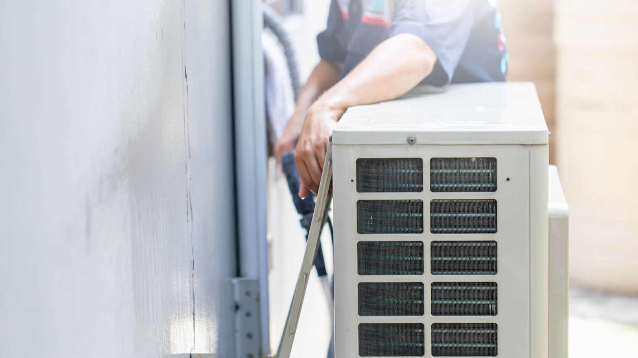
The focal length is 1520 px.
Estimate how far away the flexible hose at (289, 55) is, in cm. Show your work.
Opposite edges: (264, 3), (300, 89)
True size ~ 19.5 cm
Size in the image = sqrt((300 - 264)**2 + (89 - 3)**2) = 93 px
Depth = focal length * true size / size in the image = 1520 * 19.5 / 93 = 318.7 cm
